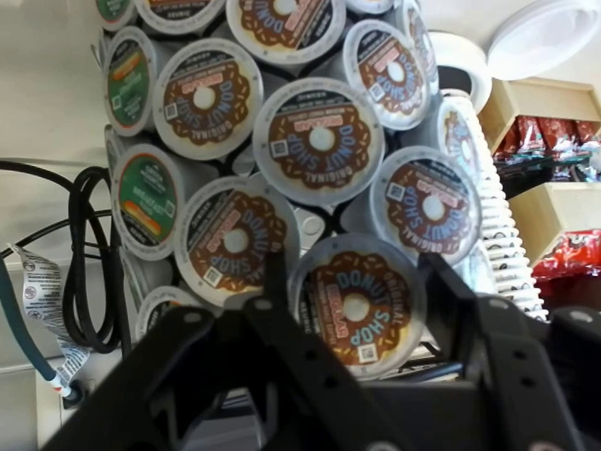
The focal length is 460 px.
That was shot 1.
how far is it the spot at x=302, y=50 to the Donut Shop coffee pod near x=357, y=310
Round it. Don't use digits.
Four inches.
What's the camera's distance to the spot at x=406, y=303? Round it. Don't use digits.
Six inches.
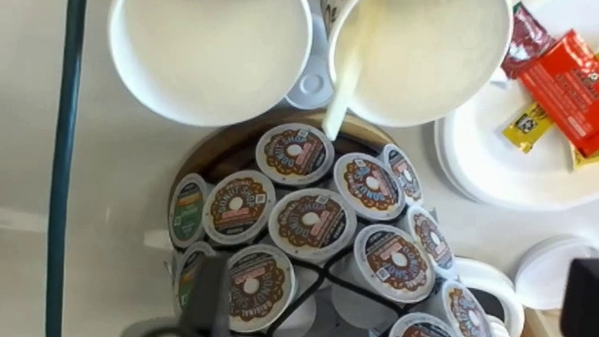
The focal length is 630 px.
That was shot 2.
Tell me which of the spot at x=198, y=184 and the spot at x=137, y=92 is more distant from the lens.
The spot at x=198, y=184.
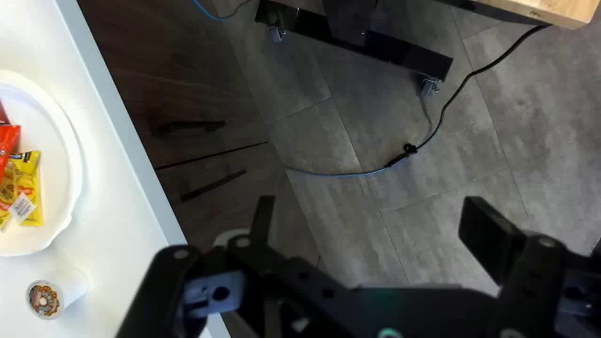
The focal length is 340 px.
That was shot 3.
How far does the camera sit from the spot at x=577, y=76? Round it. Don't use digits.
Forty-two inches.
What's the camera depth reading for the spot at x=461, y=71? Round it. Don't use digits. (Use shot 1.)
Seventeen inches.
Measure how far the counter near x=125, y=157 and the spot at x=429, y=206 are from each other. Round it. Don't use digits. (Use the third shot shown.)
Forty-two inches.
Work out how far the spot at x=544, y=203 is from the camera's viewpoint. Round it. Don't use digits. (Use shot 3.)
Forty-six inches.
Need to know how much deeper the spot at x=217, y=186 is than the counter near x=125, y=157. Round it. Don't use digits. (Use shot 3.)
Ten inches.
